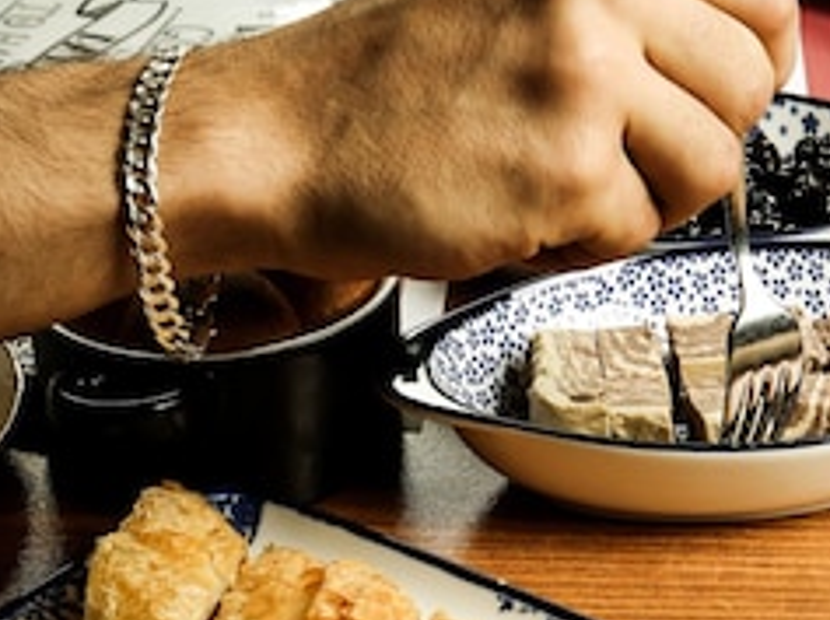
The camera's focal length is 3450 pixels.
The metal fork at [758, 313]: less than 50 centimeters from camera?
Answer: No
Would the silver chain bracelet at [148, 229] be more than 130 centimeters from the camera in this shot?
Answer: No
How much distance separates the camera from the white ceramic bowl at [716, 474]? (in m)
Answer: Approx. 0.864 meters
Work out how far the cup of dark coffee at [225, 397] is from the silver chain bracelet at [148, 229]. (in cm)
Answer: Approx. 5.5 centimeters
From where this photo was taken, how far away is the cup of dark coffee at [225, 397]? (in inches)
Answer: Approx. 34.3 inches
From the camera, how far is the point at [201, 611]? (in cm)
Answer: Approx. 80.1 centimeters
